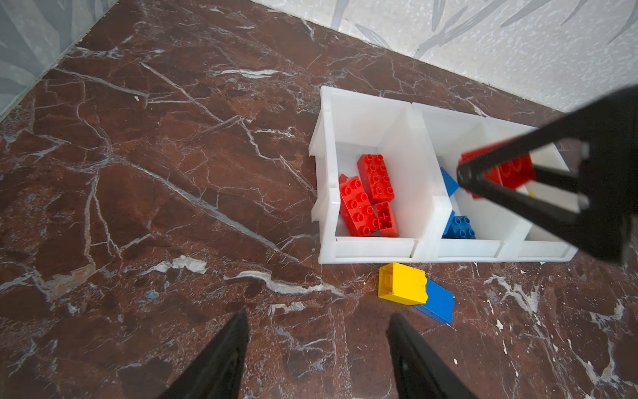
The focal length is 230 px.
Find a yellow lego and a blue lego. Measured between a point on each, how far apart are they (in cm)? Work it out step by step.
Yellow lego: pixel (402, 280), depth: about 23.7 cm
Blue lego: pixel (437, 308), depth: about 25.0 cm
Difference across the image: about 5.6 cm
Depth difference = 25.0 - 23.7 = 1.3 cm
Distance = sqrt(difference across the image^2 + depth difference^2) = sqrt(5.6^2 + 1.3^2) = 5.7 cm
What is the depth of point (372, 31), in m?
0.497
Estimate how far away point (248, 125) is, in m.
0.309
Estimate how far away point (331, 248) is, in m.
0.220
